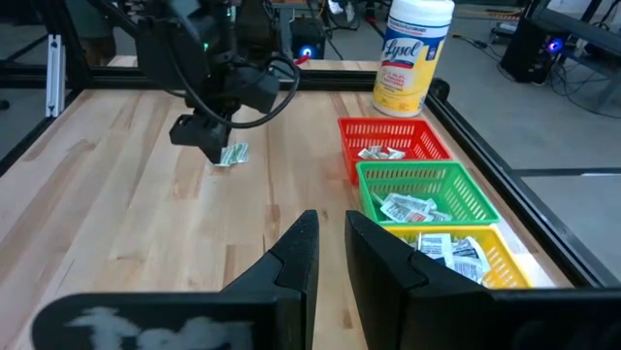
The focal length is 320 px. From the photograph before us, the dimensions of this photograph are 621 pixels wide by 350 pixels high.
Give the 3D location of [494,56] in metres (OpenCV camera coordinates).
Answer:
(2.223, -1.428, 3.774)

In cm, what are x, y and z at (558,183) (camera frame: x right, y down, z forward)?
(159.3, 4.9, 200.4)

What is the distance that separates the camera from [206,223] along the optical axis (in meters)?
0.402

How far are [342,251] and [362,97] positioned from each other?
1.386ft

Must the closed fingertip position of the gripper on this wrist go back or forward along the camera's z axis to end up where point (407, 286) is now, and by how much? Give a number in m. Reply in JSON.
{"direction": "back", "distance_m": 0.050}

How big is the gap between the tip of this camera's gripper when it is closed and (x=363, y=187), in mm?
290

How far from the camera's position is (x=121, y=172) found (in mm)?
460

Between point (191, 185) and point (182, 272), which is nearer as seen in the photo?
point (182, 272)

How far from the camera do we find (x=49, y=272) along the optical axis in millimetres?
334

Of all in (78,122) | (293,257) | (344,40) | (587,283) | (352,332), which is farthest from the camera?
(344,40)

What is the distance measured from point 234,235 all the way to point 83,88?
20.14 inches

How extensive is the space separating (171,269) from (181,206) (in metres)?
0.097

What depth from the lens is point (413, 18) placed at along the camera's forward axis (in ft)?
1.741

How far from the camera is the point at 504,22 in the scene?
456.8cm

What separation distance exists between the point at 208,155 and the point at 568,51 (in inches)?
157.98

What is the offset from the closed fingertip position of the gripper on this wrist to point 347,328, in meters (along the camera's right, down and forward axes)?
(0.027, 0.134, 0.206)

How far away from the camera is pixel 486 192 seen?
0.487 m

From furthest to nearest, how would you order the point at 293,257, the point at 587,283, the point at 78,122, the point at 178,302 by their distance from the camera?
the point at 78,122
the point at 587,283
the point at 293,257
the point at 178,302

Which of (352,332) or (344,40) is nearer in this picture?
(352,332)

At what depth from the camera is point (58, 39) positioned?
56.9cm

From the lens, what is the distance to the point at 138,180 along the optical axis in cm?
45.0

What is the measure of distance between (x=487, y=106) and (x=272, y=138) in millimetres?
2790

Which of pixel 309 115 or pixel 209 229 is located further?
pixel 309 115

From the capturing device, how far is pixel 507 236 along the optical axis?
42.3 cm

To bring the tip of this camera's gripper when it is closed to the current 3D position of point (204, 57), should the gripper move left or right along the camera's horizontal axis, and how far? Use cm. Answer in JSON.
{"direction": "left", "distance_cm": 10.3}

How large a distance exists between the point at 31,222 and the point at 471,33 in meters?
4.953

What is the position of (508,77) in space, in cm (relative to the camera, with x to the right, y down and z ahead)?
(211.8, -104.4, 333.1)
